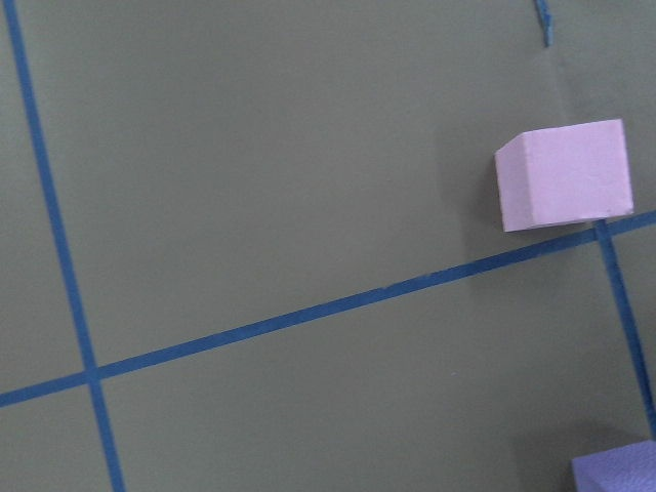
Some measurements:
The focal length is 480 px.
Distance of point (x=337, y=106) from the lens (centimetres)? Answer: 36.7 cm
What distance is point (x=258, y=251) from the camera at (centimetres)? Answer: 36.7 cm
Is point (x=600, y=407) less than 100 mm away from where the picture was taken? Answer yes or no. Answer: no
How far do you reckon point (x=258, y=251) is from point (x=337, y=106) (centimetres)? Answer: 12.7 cm
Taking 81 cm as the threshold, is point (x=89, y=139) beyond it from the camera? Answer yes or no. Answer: no
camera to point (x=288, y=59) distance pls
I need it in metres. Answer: 0.369 m
